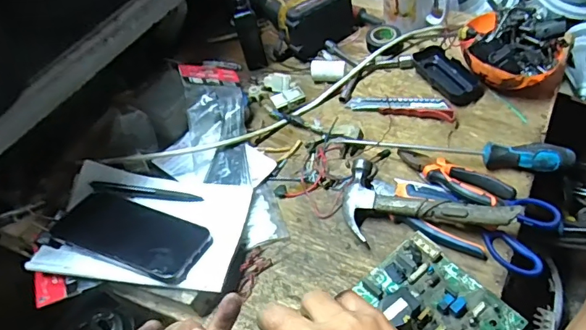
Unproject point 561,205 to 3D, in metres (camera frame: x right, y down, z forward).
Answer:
(0.465, 0.069, 0.751)

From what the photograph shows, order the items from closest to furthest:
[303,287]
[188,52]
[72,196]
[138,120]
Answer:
[303,287] → [72,196] → [138,120] → [188,52]

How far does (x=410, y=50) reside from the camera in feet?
2.536

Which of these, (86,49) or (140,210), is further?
(86,49)

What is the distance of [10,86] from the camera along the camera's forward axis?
655 millimetres

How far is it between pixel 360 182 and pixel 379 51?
261mm

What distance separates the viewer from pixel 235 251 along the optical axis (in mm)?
556

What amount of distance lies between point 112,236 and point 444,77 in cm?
51.3

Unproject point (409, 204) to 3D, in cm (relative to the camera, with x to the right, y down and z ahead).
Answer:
(14.1, 4.8, 54.4)

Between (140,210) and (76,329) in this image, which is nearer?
(140,210)

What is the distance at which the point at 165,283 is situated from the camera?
1.692ft

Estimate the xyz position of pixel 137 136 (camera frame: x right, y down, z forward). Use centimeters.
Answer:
(-20.7, -3.5, 68.4)

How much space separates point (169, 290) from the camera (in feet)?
1.703

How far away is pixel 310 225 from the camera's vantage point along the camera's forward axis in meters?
0.585

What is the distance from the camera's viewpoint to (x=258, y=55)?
30.73 inches

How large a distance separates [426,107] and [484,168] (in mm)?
122

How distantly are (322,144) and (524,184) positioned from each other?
275 mm

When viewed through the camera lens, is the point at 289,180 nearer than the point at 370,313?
No

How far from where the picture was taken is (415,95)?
697 millimetres

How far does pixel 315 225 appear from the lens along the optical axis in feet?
1.918

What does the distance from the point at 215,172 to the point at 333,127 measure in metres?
0.168

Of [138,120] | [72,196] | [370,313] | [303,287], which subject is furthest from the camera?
[138,120]

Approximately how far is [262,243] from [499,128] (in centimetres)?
36.2
